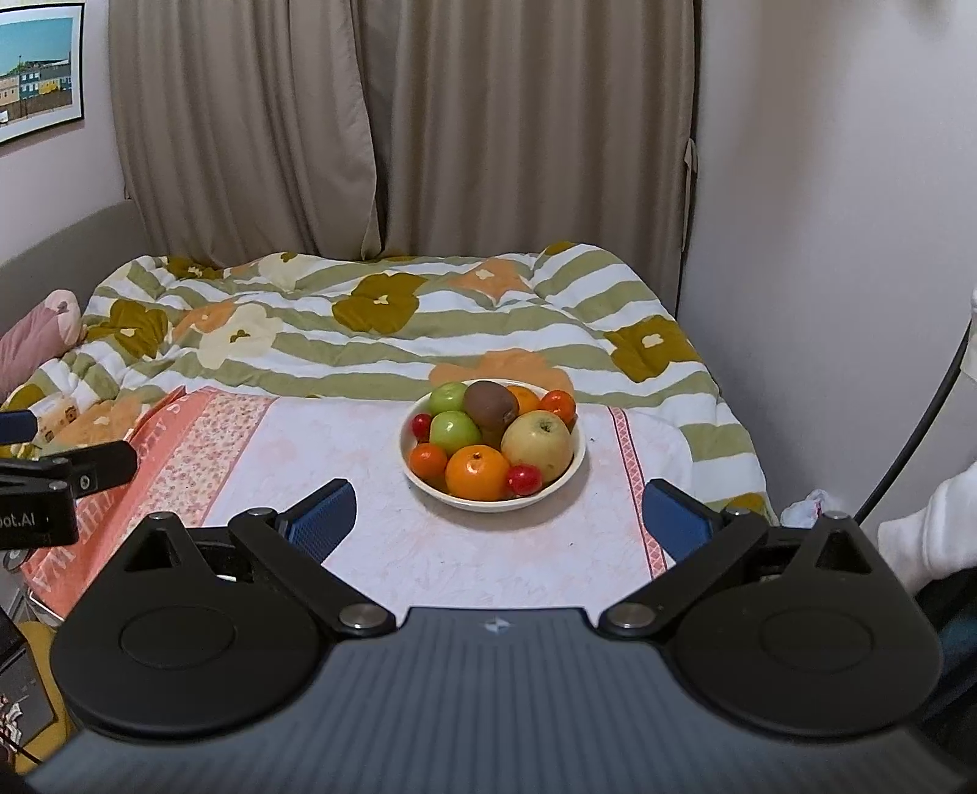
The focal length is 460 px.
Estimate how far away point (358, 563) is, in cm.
37.5
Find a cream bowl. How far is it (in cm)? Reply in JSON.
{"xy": [553, 486], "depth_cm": 41.1}
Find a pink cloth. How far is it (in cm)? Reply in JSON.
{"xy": [342, 465], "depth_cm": 47.9}
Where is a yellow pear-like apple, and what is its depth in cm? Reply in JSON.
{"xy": [542, 444], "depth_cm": 42.3}
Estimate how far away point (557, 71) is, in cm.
117.4
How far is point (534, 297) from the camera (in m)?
1.224
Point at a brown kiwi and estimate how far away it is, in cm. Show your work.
Location: (490, 404)
Endpoints: (473, 421), (505, 388)
Span in the image = √((505 - 473)² + (421 - 388)²) = 46 px
Actual span ≈ 4.6 cm
Depth = focal length · actual span / span in the image = 460 · 4.6 / 46 = 46.0 cm
